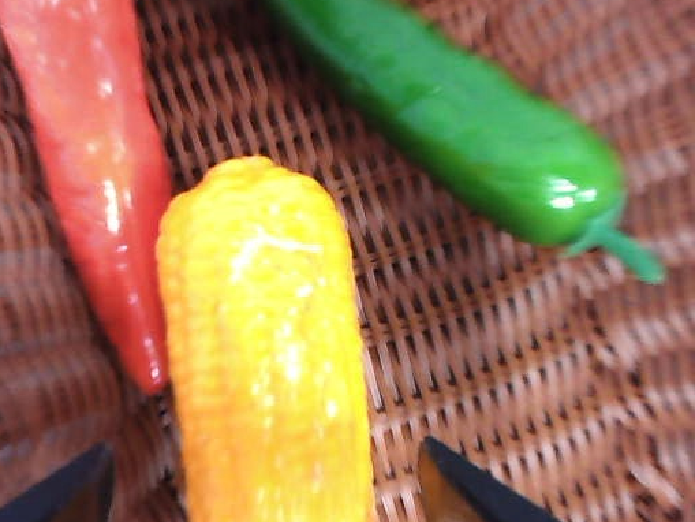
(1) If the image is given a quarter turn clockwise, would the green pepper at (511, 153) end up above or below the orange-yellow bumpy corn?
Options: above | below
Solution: below
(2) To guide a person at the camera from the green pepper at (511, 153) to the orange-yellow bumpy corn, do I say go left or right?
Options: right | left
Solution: left
